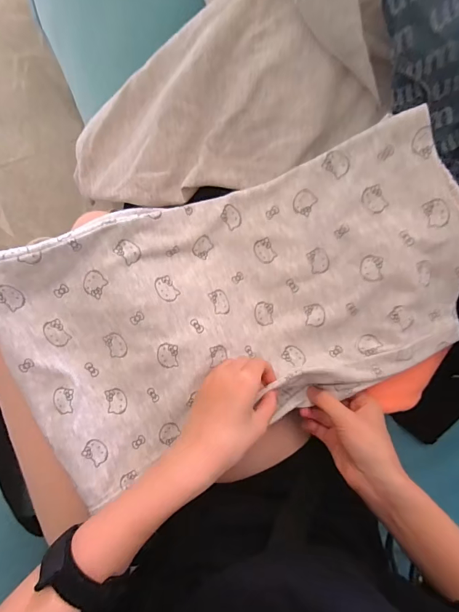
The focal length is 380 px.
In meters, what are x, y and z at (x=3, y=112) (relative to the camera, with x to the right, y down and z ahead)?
(-0.493, -0.412, 0.845)

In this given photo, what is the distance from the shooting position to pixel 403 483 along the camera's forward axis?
1.045 feet

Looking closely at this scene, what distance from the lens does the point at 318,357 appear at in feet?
1.233

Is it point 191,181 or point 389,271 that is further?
point 191,181

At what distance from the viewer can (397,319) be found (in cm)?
36.6

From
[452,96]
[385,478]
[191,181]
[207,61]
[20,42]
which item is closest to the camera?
[385,478]

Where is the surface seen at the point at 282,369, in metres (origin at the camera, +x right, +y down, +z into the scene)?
(0.052, 0.066, 0.373)

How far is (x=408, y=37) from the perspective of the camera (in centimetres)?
32.9

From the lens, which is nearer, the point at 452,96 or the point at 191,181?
the point at 452,96

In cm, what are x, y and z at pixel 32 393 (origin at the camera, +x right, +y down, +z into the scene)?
(-18.1, 8.2, 33.0)

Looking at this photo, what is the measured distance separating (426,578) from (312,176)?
377 mm

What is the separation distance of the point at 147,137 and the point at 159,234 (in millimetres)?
158

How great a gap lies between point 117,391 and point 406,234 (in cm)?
30.5

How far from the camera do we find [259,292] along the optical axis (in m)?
0.391

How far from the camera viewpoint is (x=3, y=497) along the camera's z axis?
1.350 ft

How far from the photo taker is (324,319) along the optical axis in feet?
1.217

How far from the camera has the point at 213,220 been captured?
38.0cm

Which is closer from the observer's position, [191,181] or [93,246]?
[93,246]

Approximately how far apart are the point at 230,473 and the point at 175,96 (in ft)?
1.329

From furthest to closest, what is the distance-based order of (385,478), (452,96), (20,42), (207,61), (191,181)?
(20,42)
(191,181)
(207,61)
(452,96)
(385,478)

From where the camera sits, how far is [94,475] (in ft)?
1.078

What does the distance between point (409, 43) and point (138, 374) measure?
361mm

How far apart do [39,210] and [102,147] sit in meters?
0.442
